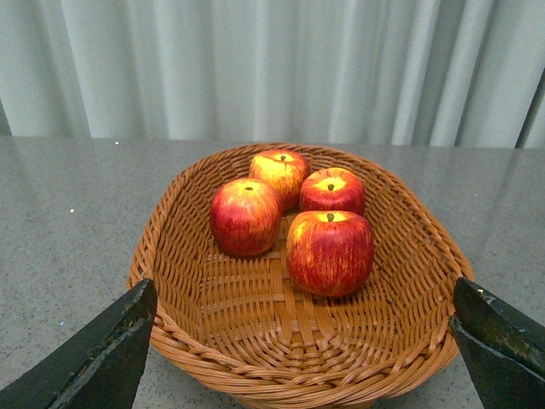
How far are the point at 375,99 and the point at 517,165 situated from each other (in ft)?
0.87

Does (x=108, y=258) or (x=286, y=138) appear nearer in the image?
(x=108, y=258)

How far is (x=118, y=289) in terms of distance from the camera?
31.2 centimetres

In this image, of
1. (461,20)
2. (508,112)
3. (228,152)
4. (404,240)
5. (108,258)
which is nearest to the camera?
(404,240)

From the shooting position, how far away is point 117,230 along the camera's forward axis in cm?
39.5

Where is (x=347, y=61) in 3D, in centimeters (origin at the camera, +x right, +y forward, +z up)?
(12.6, 60.2, 24.1)

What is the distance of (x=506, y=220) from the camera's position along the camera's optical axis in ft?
1.44

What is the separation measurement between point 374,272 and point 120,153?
0.48 m

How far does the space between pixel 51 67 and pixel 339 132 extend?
545mm

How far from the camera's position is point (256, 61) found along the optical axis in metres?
0.60

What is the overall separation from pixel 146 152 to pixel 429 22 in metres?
0.51

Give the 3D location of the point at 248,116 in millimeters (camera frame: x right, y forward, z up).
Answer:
(-45, 666, 165)

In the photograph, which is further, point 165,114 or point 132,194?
point 165,114

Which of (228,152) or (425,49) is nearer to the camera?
(228,152)

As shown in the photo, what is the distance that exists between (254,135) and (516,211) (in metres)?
0.43

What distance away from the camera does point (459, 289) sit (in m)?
0.10

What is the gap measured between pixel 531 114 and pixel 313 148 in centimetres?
48.6

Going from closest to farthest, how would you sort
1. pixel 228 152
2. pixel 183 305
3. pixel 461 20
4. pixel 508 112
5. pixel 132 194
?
pixel 183 305
pixel 228 152
pixel 132 194
pixel 461 20
pixel 508 112

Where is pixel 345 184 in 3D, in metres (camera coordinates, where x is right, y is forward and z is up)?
(0.071, 0.346, 0.019)

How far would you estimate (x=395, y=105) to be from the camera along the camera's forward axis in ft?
2.16

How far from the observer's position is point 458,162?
23.79 inches

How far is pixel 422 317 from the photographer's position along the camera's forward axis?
9.59 inches

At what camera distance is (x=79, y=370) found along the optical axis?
0.211 ft
